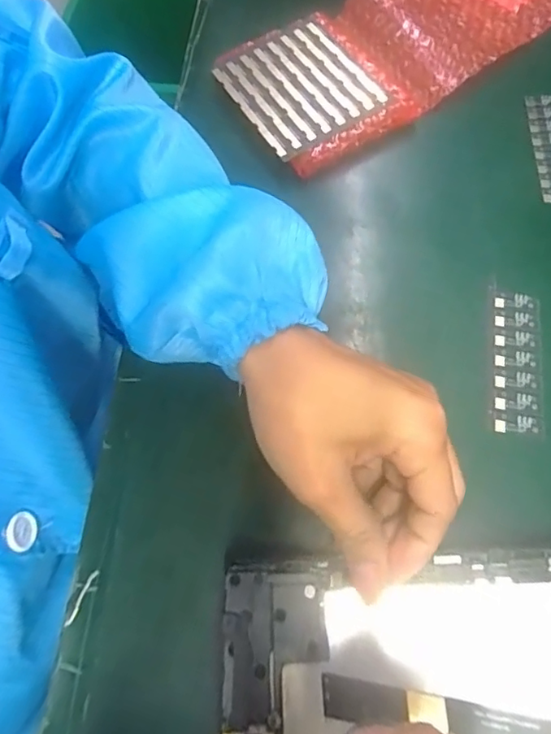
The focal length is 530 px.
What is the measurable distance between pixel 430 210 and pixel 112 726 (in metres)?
0.313

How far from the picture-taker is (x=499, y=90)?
0.356m

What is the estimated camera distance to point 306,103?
0.343 meters

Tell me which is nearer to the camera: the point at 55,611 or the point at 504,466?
the point at 504,466

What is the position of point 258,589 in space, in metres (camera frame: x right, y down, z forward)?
(-0.006, 0.091, 0.259)

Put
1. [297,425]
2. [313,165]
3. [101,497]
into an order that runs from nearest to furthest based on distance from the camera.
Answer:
[297,425] < [101,497] < [313,165]

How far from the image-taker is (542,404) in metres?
0.293

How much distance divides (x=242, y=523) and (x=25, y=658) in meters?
0.155

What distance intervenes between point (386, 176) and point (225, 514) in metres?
0.231

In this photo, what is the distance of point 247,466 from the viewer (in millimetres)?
302

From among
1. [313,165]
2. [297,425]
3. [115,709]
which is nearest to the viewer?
[297,425]

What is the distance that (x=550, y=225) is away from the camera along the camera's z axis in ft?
1.043

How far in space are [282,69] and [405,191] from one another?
0.132 meters

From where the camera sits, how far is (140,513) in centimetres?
30.1

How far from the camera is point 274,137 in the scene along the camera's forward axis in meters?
0.334

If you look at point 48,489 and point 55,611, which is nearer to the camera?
point 48,489

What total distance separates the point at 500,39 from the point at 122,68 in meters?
0.280

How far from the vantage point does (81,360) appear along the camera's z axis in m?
0.348

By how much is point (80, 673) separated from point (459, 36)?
1.475 ft

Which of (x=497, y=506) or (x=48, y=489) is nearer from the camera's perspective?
(x=497, y=506)

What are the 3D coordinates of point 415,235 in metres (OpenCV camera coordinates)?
(0.091, -0.087, 0.326)

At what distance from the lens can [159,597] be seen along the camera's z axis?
0.286m

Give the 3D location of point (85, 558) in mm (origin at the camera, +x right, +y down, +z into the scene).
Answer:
(-94, 89, 298)
